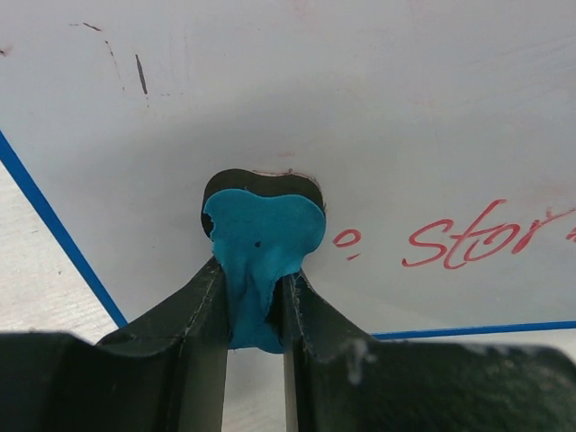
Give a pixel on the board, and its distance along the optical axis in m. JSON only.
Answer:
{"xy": [394, 108], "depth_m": 0.134}

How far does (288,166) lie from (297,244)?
0.030 meters

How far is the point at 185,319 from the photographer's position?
9.1 centimetres

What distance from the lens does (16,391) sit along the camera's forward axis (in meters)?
0.033

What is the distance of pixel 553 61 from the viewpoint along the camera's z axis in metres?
0.131

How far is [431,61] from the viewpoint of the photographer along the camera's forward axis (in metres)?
0.126

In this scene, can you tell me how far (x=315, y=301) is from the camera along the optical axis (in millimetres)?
106

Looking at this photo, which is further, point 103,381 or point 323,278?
point 323,278

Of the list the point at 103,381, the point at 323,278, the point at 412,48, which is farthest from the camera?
the point at 323,278

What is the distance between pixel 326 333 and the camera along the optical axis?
87 mm

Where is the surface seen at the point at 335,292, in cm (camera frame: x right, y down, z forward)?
(2.1, 3.4, 17.4)

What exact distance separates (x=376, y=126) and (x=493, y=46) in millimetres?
42

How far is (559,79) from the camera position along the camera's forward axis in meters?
0.135

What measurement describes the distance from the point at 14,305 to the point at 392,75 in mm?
204

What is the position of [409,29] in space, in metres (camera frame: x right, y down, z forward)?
(0.036, -0.056, 0.119)

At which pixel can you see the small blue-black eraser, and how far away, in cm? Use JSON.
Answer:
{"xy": [263, 229], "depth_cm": 12.6}

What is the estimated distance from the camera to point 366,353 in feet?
0.122

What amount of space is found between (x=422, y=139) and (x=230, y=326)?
9.5 cm

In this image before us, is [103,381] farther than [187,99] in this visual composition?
No
